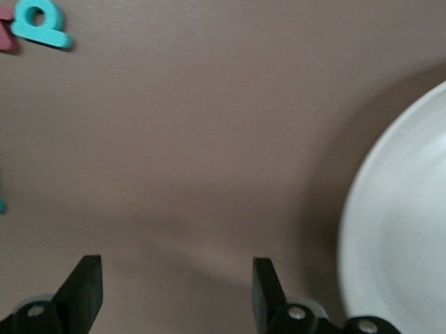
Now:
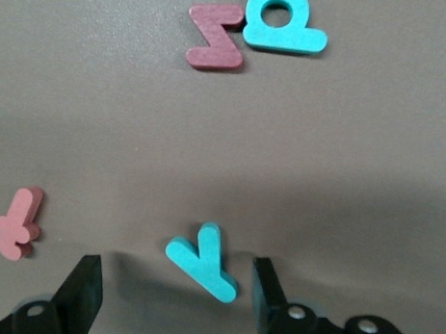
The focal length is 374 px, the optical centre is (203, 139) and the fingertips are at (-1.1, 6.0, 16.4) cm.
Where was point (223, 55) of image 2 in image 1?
out of view
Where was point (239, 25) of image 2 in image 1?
[10, 21]
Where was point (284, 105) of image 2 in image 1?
[42, 81]
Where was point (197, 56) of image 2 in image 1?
out of view
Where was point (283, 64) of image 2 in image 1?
[40, 51]
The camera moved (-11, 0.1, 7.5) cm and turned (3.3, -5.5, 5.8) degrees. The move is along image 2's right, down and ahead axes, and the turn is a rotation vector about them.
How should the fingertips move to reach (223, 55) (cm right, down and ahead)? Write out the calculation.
In image 1: out of view, so can't triangulate
Depth by eye ≈ 14.6 cm
Right of the camera = (x − centre x) × depth / focal length = (223 − 203) × 14.6 / 374 = 0.8 cm
Down from the camera = (y − centre y) × depth / focal length = (55 − 139) × 14.6 / 374 = -3.3 cm
Offset = (right, down, depth) − fingertips = (0.8, -3.3, 14.6) − (-1.1, 6.0, 16.4) = (1.9, -9.3, -1.8) cm
Between the fingers? no
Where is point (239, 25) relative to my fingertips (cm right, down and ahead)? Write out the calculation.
In image 1: (10, 21)
Lens distortion: small
Without the rotation = (10, 21) rotated by (-3.3, 5.5, -5.8) degrees = (47, 66)
Parallax in x = 47 − 239 = -192 px
Pixels from centre = 47 − 203 = -156 px
Depth = (focal length × move right − pixels from centre × move ahead) / parallax = (374 × (-11) − (-156) × 7.5) / (-192) = (-4114 − (-1170)) / (-192) = -2944 / (-192) = 15.3 cm
Right of the camera = (x − centre x) × depth / focal length = (239 − 203) × 15.3 / 374 = 1.5 cm
Down from the camera = (y − centre y) × depth / focal length = (25 − 139) × 15.3 / 374 = -4.7 cm
Offset = (right, down, depth) − fingertips = (1.5, -4.7, 15.3) − (-1.1, 6.0, 16.4) = (2.6, -10.7, -1.1) cm
Between the fingers? no
